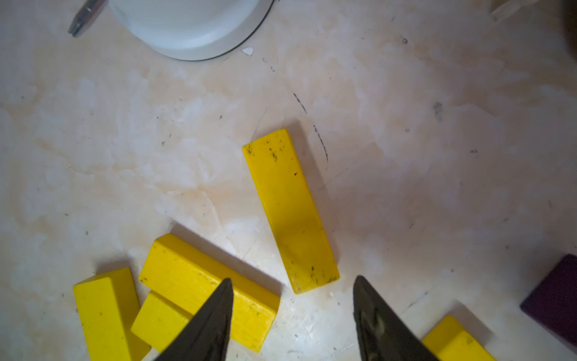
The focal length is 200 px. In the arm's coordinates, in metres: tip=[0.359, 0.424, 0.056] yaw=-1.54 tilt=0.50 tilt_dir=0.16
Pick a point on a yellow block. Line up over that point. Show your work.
Yellow block: at (181, 273)
Going straight down, the gripper lands at: (292, 269)
Gap right in the picture ≈ -0.072 m
Gap up in the picture ≈ -0.006 m
Picture right, in the arm's axes = (cos(yaw), sin(yaw)) = (cos(-1.54), sin(-1.54)) = (0.031, -1.000)
Picture up, in the arm's axes = (-sin(yaw), cos(yaw)) = (1.000, 0.031)
Move = gap right · picture right + gap up · picture up = -0.072 · (0.031, -1.000) + (-0.006) · (1.000, 0.031) = (-0.008, 0.072) m
New position = tip + move = (0.359, 0.424) + (-0.008, 0.072) = (0.351, 0.496) m
Length of the move = √((-0.008)² + 0.072²) = 0.072 m
Already lined up (within 0.02 m)? 0.072 ≥ 0.02, so no
